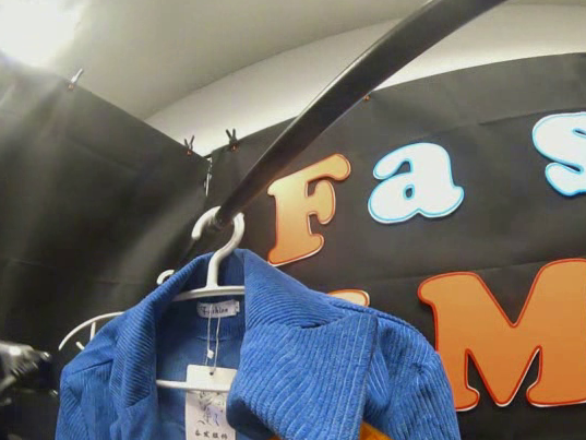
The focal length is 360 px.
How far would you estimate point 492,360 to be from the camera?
1.827 ft

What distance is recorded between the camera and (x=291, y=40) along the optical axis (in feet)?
6.13

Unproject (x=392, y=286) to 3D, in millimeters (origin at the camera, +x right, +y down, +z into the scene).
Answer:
(228, 171, 766)

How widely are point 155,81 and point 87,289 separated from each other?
199.9 cm

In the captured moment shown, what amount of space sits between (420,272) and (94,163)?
3.562 feet

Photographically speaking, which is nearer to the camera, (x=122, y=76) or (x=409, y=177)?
(x=409, y=177)

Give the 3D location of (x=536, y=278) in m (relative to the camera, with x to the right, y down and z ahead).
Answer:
(0.484, 0.118, 0.570)

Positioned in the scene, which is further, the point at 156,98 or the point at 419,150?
the point at 156,98

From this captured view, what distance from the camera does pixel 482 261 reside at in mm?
658

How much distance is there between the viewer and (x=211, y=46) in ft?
6.43

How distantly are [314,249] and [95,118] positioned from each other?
0.98m

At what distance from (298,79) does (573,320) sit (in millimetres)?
1702

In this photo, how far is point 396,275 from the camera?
770 mm

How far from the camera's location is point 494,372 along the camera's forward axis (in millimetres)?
543

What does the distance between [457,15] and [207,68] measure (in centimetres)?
240.2

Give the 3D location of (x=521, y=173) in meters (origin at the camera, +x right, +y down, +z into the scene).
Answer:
(0.511, -0.140, 0.674)

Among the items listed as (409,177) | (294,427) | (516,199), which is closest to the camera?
(294,427)

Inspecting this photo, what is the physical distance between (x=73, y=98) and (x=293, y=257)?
3.553ft

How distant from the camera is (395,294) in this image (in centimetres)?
75.4

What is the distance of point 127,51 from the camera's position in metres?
1.96

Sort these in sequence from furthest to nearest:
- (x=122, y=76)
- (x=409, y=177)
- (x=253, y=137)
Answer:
(x=122, y=76) > (x=253, y=137) > (x=409, y=177)

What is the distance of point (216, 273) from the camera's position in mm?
347

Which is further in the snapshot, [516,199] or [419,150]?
[419,150]
